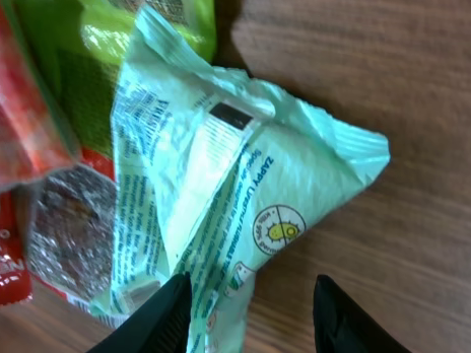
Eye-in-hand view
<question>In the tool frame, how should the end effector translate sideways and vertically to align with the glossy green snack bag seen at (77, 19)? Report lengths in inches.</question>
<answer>You'd move 2.6 in to the left and 2.8 in up.</answer>
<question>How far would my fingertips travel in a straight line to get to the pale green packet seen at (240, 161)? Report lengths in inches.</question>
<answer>I'd put it at 1.5 in.</answer>
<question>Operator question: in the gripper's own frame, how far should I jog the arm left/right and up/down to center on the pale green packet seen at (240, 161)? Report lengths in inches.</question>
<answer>To center the pale green packet seen at (240, 161) on the tool axis, the gripper moves 0.1 in to the left and 1.5 in up.</answer>
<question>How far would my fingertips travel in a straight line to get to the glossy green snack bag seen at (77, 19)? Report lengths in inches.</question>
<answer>I'd put it at 4.5 in.</answer>
